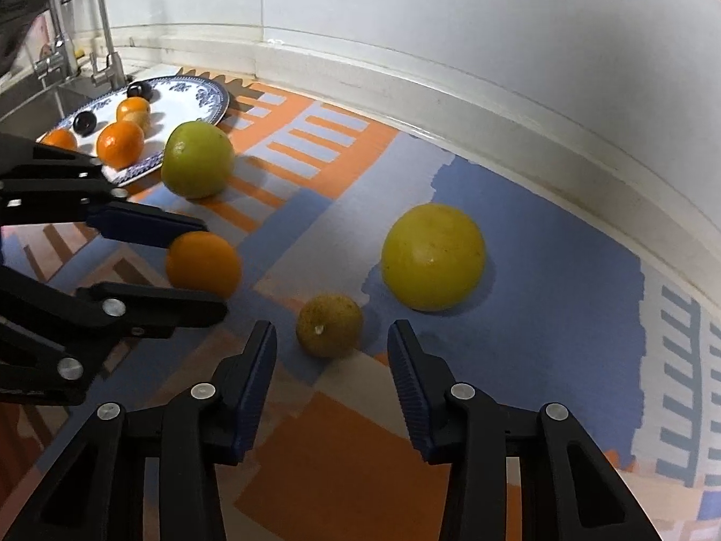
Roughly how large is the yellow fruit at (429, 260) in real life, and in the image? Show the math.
True size ≈ 4.8 cm
Opposite edges: (397, 297), (468, 217)
Size in pixels = √((468 - 397)² + (297 - 217)²) = 107 px
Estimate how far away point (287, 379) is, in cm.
13.1
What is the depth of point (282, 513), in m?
0.092
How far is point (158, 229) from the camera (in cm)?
13.8
